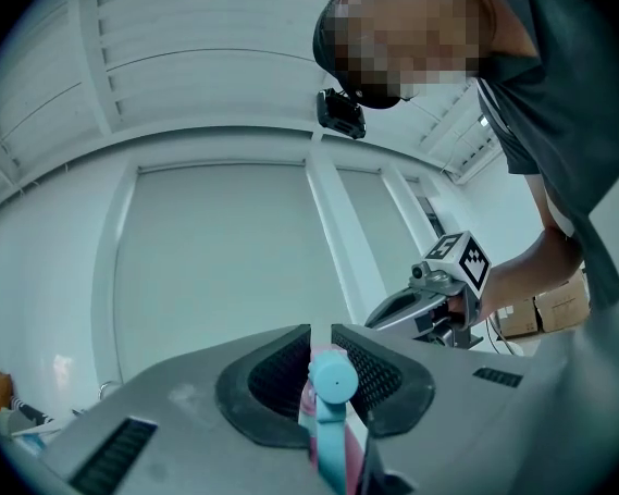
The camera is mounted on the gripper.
Looking through the camera, the point at x=385, y=185 is about 1.89 m away.
The camera is separated from the point at x=382, y=238 by 1.48 m.
The point at x=413, y=131 and the point at x=208, y=166 differ in depth, and the closer of them is the point at x=208, y=166.
Judging by eye, the point at x=320, y=156 is 1.48 m from the camera.
The distance from the camera to the point at x=288, y=302 comes out to 1.02 m.
